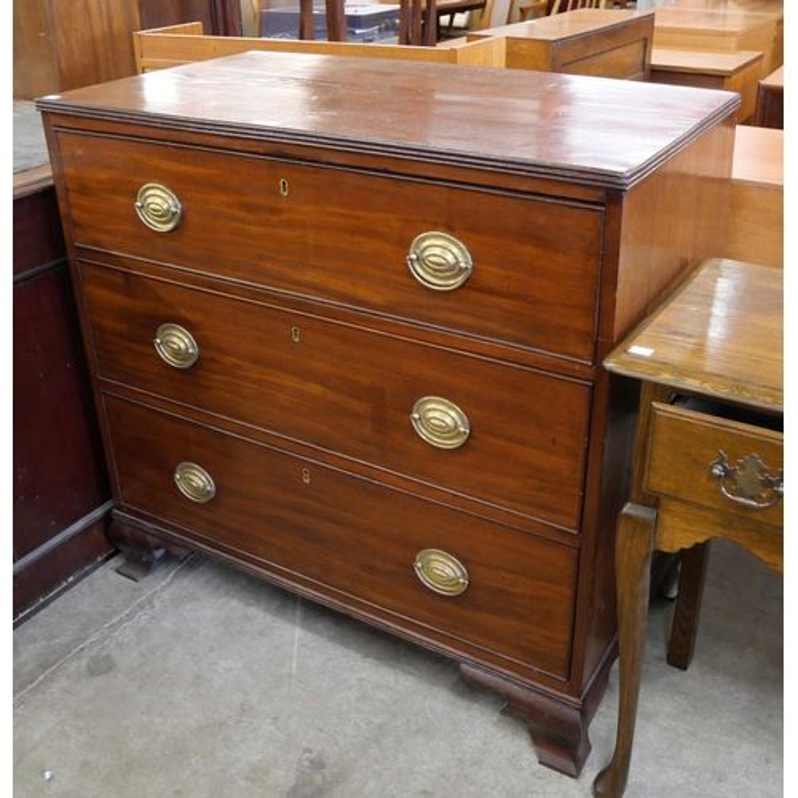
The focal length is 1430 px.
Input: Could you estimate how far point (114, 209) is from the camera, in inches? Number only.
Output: 95.0
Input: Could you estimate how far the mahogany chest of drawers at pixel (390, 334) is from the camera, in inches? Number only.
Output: 85.7
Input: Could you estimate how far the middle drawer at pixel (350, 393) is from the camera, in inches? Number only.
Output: 89.7
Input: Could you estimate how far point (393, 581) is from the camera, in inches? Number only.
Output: 94.4
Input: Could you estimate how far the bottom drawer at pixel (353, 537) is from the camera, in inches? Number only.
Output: 95.0
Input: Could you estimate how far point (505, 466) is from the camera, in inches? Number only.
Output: 84.8
